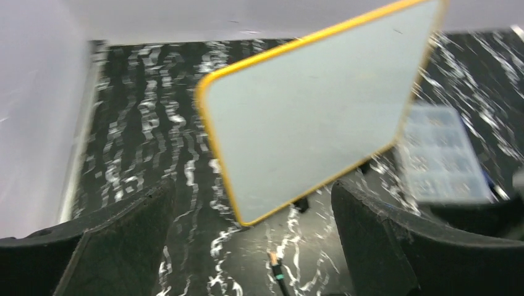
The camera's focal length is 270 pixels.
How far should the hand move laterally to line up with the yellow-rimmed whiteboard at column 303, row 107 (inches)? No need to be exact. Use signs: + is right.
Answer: 2
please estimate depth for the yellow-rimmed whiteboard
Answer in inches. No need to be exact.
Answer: 13
